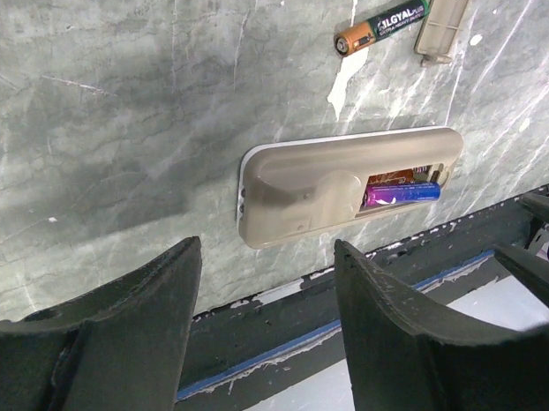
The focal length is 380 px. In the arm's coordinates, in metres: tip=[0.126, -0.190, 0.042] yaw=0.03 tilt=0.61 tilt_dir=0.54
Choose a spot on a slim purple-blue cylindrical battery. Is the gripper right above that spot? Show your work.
Slim purple-blue cylindrical battery: pixel (417, 192)
Going straight down, the gripper lands at: (244, 220)
Error right in the image: about 0.094 m
Error up in the image: about -0.009 m (measured in the arm's xy plane; from this camera angle, the point appears above the landing spot)
Image right, in the arm's axes = (cos(yaw), sin(yaw)) = (cos(0.03), sin(0.03)) = (1.000, 0.030)
Image up, in the arm's axes = (-sin(yaw), cos(yaw)) = (-0.030, 1.000)
Move = error right * image right + error up * image up = 0.094 * (1.000, 0.030) + (-0.009) * (-0.030, 1.000) = (0.094, -0.006) m
Goal = tip + move = (0.126, -0.190) + (0.094, -0.006) = (0.220, -0.196) m
Length of the move = sqrt(0.094^2 + (-0.006)^2) = 0.094 m
Lined up (within 0.02 m)? 0.094 >= 0.02, so no
